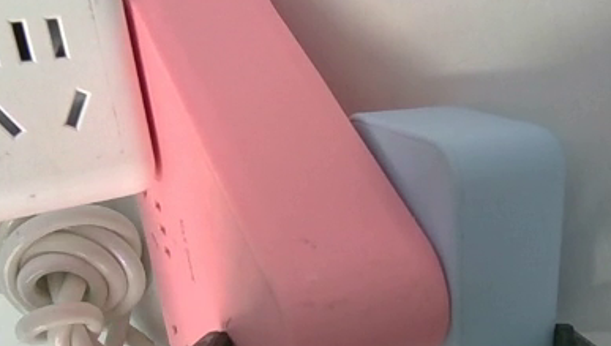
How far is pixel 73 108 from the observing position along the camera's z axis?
150mm

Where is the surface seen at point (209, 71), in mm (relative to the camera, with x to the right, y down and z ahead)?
(-18, -19, 141)

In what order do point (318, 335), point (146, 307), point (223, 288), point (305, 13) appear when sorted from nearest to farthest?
point (318, 335), point (223, 288), point (305, 13), point (146, 307)

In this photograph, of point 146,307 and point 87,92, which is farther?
point 146,307

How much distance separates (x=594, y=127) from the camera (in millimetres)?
130

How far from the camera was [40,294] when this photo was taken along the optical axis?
25.8 centimetres

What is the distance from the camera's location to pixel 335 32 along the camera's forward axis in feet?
0.571

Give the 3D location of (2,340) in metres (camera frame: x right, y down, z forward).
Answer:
(-0.179, 0.101, 0.423)

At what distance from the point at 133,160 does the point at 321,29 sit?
0.187 ft

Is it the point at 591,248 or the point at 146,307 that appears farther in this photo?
the point at 146,307

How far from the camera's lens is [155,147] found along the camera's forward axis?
0.530 feet

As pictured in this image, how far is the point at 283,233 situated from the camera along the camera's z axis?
117 mm

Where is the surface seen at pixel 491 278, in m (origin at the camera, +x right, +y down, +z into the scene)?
(0.033, 0.018, 0.116)

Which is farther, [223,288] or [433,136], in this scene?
[223,288]

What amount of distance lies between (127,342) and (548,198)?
21.7 cm

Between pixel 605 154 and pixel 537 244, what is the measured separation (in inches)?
1.07

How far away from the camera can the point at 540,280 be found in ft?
0.394

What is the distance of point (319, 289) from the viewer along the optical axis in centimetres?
11.0

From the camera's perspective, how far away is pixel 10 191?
14.8 centimetres

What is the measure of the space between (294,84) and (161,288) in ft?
0.259

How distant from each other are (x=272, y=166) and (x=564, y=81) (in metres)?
0.060

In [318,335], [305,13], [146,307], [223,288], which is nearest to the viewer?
[318,335]
